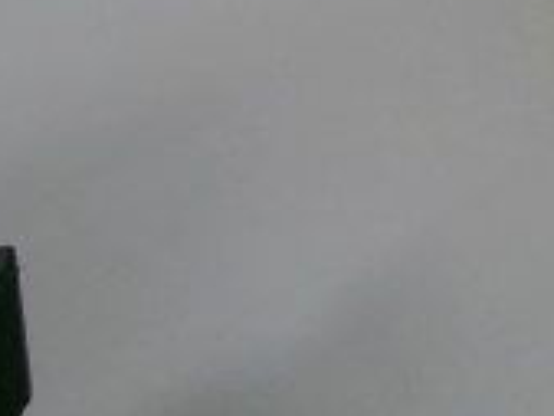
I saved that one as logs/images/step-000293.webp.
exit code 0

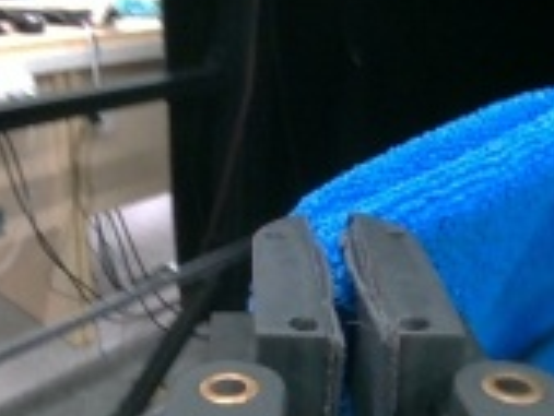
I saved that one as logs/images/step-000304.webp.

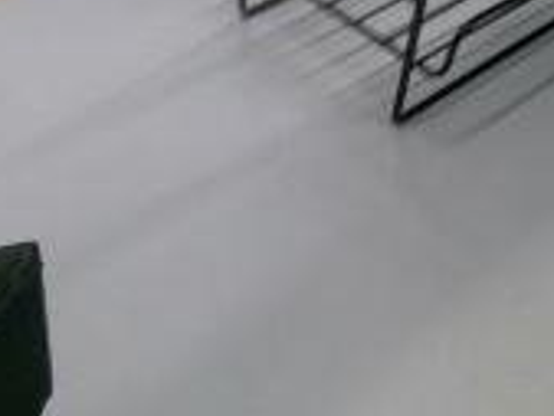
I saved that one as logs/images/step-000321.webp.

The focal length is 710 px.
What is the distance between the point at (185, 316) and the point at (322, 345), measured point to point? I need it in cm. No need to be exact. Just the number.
5

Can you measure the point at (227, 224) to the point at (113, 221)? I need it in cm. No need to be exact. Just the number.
4

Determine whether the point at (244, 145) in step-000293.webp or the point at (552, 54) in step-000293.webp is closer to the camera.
point at (244, 145) in step-000293.webp

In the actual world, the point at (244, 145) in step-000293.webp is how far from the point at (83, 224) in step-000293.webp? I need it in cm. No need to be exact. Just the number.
4

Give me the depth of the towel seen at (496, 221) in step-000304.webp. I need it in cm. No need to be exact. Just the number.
15

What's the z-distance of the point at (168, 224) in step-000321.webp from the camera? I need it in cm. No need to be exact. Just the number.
27

